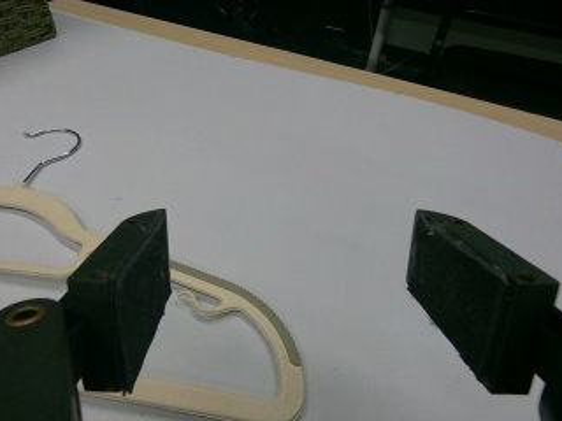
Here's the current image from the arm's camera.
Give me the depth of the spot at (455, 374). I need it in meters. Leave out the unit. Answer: 0.200
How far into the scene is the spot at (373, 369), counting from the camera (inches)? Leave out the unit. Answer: 7.8
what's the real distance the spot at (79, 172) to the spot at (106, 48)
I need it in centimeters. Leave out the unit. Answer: 24.6
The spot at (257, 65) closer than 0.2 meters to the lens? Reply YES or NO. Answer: NO
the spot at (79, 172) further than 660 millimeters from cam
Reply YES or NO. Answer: NO
